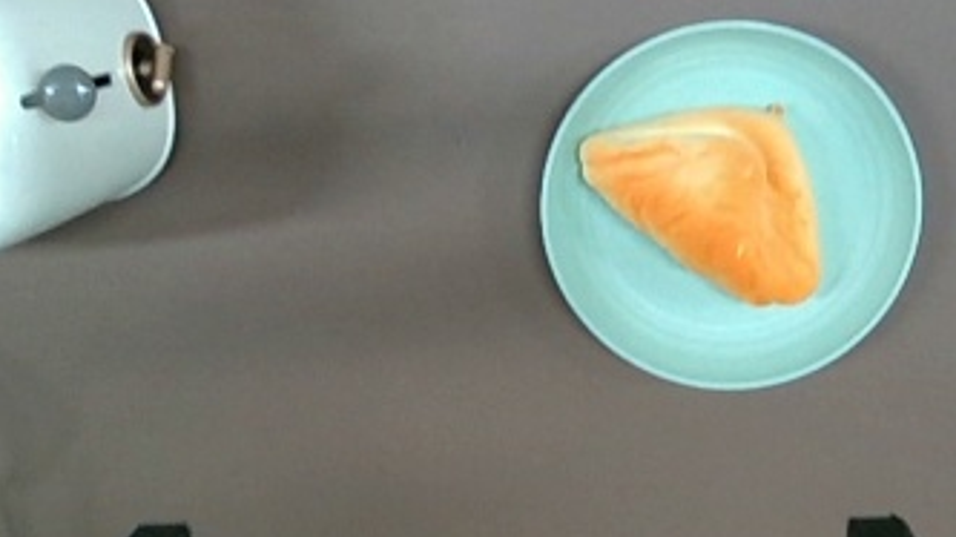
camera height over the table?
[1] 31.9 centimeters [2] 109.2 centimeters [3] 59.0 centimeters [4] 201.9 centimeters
3

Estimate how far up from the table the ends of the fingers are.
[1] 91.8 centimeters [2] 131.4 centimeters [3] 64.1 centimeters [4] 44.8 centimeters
4

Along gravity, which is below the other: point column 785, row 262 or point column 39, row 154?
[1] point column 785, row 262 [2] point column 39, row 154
1

